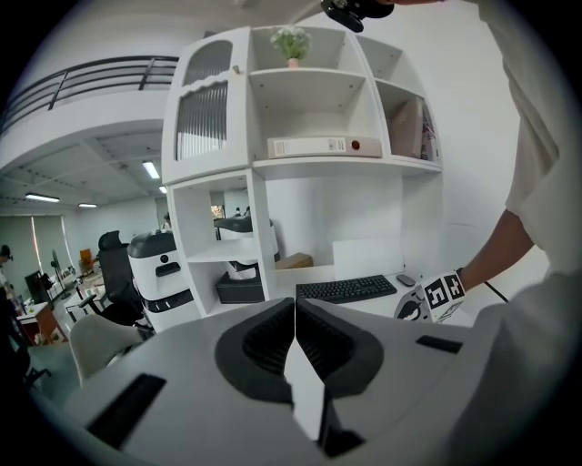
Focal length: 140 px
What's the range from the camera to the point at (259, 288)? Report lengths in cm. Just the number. 50.5
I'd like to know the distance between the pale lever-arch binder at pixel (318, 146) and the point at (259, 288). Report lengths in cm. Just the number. 52.1
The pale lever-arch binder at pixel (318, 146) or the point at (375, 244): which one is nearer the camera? pale lever-arch binder at pixel (318, 146)
